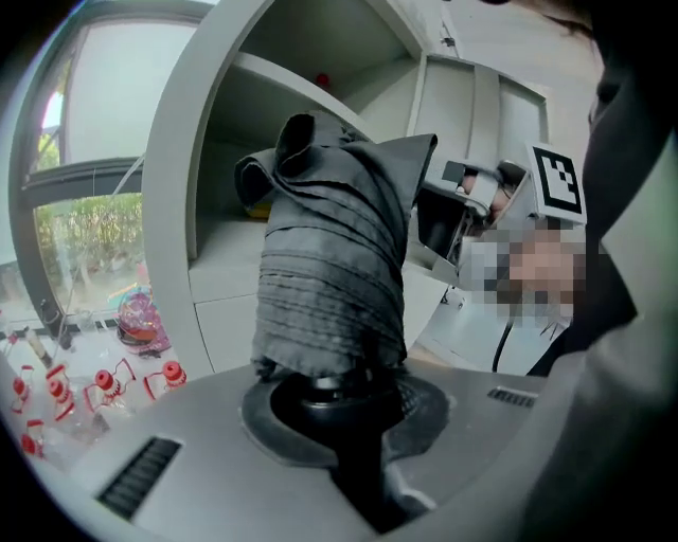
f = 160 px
1. Depth to pixel (244, 150), please. Use cm. A rough figure will do.
34
2. Depth reading at pixel (444, 166) in cm? A rough figure will do.
11
3. Give the 3D distance separating pixel (313, 277) and pixel (244, 150). Use cm. A rough figure will do.
49
4. what depth is pixel (464, 194) at
Use cm. A rough figure will do.
12
5. depth from camera for pixel (233, 143)
Use cm. A rough figure will do.
31
6. Tell me the distance from the camera to pixel (447, 240). Use cm. A rough figure will do.
16
7. Relative to the camera, is pixel (313, 277) nearer than pixel (230, 163)? Reply YES or NO.
YES
